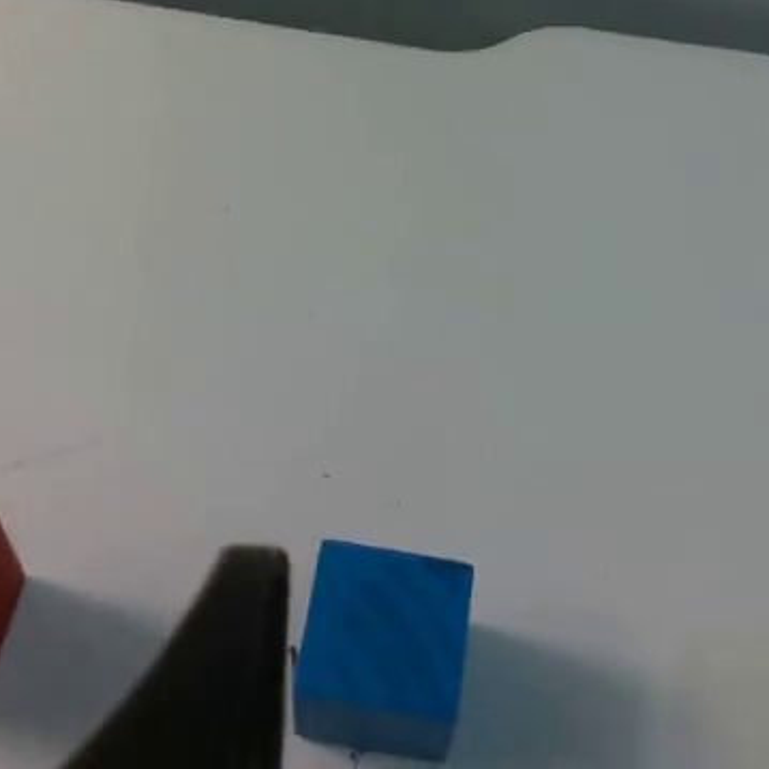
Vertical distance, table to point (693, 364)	0mm
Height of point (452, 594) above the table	51mm
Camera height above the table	432mm
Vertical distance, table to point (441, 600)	50mm
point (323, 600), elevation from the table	50mm
